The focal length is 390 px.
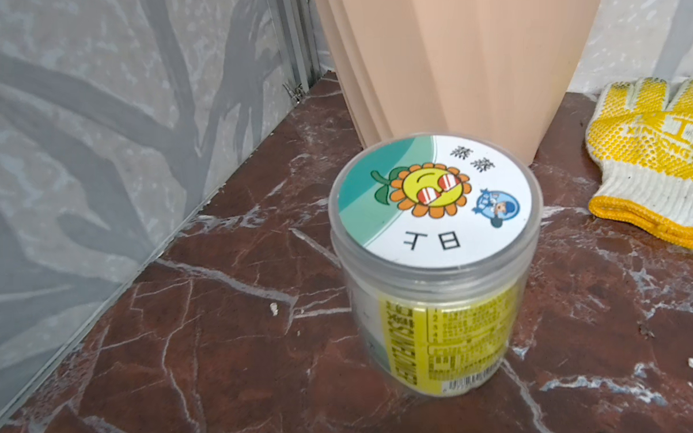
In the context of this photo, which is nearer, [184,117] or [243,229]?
[243,229]

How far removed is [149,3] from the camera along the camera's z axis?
325 mm

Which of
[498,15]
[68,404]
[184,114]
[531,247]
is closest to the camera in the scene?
[531,247]

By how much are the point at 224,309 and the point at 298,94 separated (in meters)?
0.32

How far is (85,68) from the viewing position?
11.43 inches

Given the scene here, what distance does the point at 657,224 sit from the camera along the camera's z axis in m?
0.21

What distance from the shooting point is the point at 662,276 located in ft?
0.66

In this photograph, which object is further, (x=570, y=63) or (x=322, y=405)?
(x=570, y=63)

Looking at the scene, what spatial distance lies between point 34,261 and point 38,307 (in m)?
0.03

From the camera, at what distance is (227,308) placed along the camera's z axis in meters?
0.23

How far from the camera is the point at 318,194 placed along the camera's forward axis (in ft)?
0.98

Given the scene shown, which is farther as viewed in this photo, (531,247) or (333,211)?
(333,211)

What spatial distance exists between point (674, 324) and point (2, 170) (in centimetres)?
38.5

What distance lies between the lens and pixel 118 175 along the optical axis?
0.32m

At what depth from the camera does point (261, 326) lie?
222 mm

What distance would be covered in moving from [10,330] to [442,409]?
0.864 ft

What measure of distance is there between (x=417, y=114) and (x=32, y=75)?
0.23 meters

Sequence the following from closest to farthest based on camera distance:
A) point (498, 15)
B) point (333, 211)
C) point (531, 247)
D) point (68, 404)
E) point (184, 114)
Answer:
point (531, 247)
point (333, 211)
point (498, 15)
point (68, 404)
point (184, 114)

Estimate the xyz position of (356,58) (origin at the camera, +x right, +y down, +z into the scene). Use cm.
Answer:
(0.8, -8.5, 22.9)

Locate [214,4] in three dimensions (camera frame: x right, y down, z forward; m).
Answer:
(-0.116, -0.178, 0.377)

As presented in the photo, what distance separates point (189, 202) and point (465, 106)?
267mm

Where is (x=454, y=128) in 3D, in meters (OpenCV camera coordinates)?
(0.067, -0.050, 0.231)

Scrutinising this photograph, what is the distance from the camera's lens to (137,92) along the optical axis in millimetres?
325
